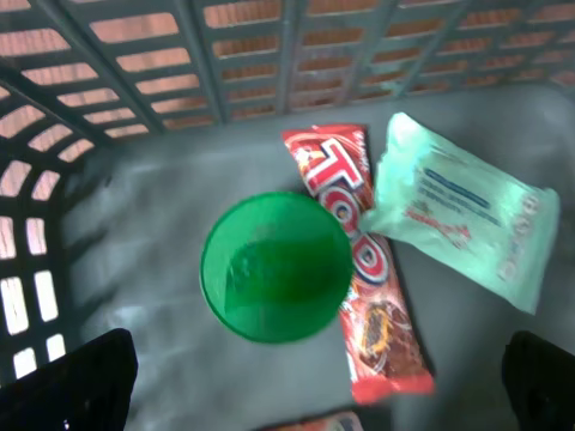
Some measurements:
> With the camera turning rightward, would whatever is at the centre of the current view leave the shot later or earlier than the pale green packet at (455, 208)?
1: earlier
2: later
1
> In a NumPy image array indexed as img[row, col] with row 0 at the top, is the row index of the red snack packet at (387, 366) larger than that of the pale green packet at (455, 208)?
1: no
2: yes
2
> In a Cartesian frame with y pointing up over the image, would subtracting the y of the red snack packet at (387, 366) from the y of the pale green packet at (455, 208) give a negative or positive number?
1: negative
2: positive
2
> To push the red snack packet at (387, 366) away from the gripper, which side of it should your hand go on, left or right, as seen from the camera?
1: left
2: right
1
